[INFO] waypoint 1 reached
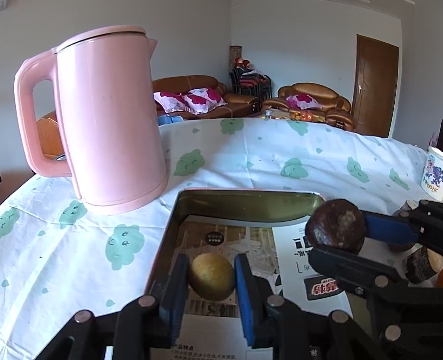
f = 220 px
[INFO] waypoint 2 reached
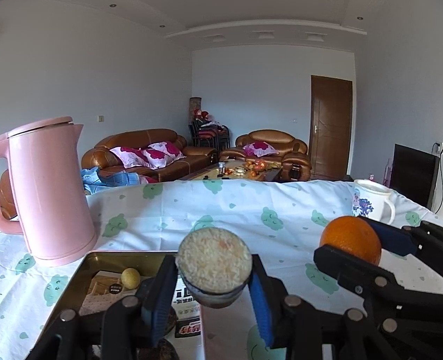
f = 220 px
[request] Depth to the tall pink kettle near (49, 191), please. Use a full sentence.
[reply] The picture puts the tall pink kettle near (49, 191) at a depth of 0.241 m.
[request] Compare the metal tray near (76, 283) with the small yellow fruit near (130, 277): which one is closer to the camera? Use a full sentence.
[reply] Between the metal tray near (76, 283) and the small yellow fruit near (130, 277), the lens is nearest to the metal tray.
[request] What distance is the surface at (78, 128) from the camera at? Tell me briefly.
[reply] The camera depth at the surface at (78, 128) is 0.294 m.
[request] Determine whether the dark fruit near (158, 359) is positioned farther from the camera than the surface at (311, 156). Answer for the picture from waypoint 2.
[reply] no
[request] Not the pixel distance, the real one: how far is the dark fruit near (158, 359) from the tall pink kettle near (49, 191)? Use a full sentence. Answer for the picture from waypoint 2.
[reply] The segment joining the dark fruit near (158, 359) and the tall pink kettle near (49, 191) has a length of 0.271 m.
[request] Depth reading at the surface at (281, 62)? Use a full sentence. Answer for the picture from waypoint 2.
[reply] The picture puts the surface at (281, 62) at a depth of 3.865 m.
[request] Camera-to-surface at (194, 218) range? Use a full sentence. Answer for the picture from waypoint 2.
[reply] The picture puts the surface at (194, 218) at a depth of 0.415 m.
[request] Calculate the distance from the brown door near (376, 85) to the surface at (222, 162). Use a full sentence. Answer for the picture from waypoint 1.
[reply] The segment joining the brown door near (376, 85) and the surface at (222, 162) has a length of 4.405 m.
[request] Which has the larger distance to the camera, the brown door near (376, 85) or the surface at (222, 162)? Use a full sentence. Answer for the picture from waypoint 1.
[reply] Of the pair the brown door near (376, 85) and the surface at (222, 162), the one farther out is the brown door near (376, 85).
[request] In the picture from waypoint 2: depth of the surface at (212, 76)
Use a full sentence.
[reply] In camera coordinates, the surface at (212, 76) has a depth of 4.398 m.
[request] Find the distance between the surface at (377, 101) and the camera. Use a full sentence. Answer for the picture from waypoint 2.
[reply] The distance between the lens and the surface at (377, 101) is 2.455 m.
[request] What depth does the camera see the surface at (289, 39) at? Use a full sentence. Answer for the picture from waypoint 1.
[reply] The distance between the lens and the surface at (289, 39) is 3.443 m.
